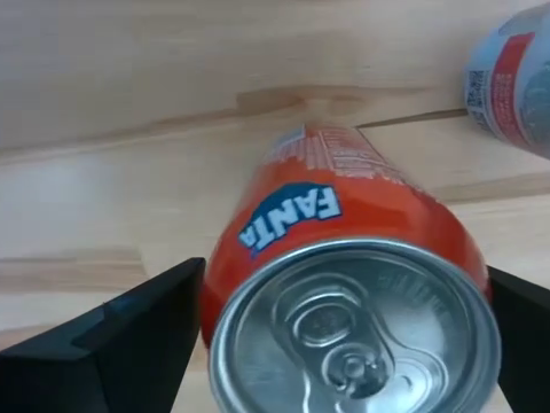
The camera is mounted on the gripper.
How far is the orange Fanta can at (330, 218) from me, looking through this camera (centimetres)? Tell me briefly.
It's about 6.9 centimetres away.

If you measured straight from point (493, 174) to point (32, 309) with a ruler, what would you get (centimetres)? Tell me briefly.
Around 26.0 centimetres.

Of the two, point (53, 52) and point (317, 260), which one is farther back? Tell me briefly.
The more distant is point (53, 52).

What is the distance between the camera and point (207, 141) (centimetres)? Tell me briefly.
I'd estimate 18.0 centimetres.

Depth of point (493, 174) from the viewer (centimetres)? Tell me briefly.
Roughly 17.6 centimetres from the viewpoint.

